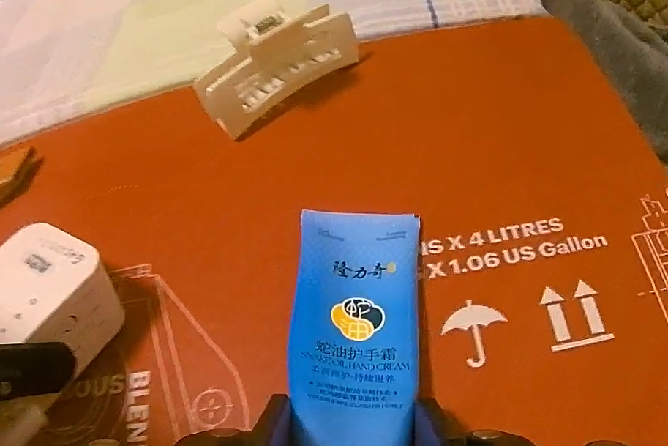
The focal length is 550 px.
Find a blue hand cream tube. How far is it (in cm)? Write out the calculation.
Position in the image: (356, 322)
Edge pixels: (289, 386), (417, 386)
Size in the image = 417 - 289 = 128 px
Real size ≈ 3.6 cm
Distance = focal length · real size / size in the image = 550 · 3.6 / 128 = 15.5 cm
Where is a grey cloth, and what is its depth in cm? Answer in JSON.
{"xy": [645, 61], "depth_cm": 49.5}
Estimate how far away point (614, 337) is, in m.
0.18
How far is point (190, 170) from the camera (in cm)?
26.2
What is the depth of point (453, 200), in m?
0.23
